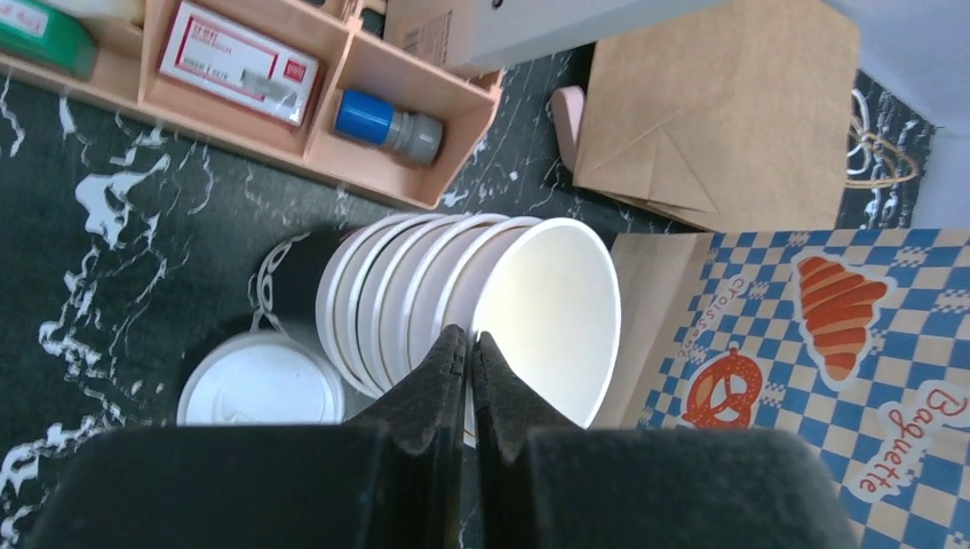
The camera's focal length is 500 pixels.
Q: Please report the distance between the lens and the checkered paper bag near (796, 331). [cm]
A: Its depth is about 25.4 cm.
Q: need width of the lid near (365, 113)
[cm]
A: The lid near (365, 113): about 3.0 cm.
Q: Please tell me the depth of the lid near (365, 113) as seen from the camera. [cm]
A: Close to 29.7 cm.
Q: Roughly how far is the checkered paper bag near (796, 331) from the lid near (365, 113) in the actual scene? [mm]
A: 268 mm
